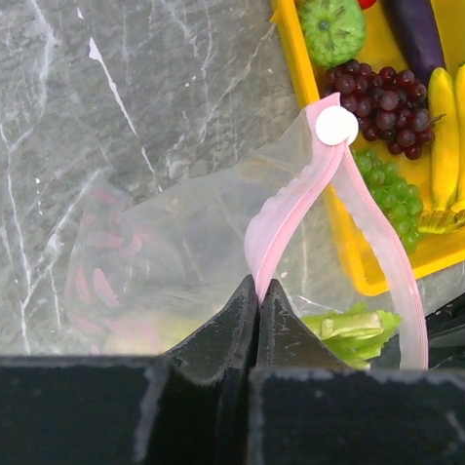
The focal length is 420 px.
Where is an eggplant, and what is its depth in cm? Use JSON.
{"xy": [427, 58], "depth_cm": 48.3}
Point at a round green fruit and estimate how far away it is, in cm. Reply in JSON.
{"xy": [332, 21], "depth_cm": 39.8}
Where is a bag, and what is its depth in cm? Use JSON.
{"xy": [166, 252], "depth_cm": 43.0}
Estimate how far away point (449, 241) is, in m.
0.511
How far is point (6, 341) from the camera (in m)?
0.388
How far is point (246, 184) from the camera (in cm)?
45.7
